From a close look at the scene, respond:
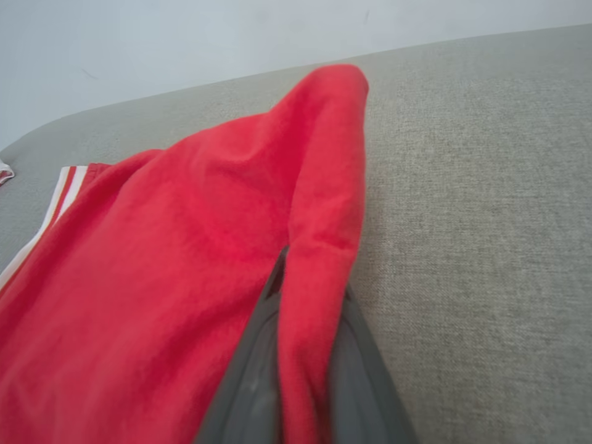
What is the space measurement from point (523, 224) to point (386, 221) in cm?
5.5

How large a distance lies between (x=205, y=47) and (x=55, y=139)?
28.3 centimetres

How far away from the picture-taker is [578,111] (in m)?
0.151

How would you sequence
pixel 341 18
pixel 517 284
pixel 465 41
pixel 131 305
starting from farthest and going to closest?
pixel 341 18 → pixel 465 41 → pixel 131 305 → pixel 517 284

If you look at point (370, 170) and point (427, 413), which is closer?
point (427, 413)

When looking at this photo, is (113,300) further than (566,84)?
No

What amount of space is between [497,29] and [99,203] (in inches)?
19.42

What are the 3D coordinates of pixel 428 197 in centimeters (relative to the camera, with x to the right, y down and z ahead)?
(6.3, -1.2, 14.1)

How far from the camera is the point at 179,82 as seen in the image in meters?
0.596

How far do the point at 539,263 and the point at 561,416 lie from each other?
0.052 meters

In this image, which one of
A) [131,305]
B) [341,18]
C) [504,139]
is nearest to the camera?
[131,305]

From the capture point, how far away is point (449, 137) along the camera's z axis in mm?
165

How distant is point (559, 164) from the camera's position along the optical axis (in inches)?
5.17

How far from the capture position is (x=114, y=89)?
2.134ft

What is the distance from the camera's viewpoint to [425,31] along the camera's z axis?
422 millimetres

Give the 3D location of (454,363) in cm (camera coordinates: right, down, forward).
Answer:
(5.3, 4.7, 9.4)

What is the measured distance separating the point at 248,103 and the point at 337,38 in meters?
0.275

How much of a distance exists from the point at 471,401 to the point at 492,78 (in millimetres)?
200

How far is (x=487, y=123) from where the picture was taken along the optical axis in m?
0.164

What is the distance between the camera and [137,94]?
0.642 meters

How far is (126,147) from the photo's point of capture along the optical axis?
11.08 inches

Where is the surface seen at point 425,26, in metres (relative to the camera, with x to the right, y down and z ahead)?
(0.177, -0.267, 0.419)

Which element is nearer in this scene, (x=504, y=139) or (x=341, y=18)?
(x=504, y=139)
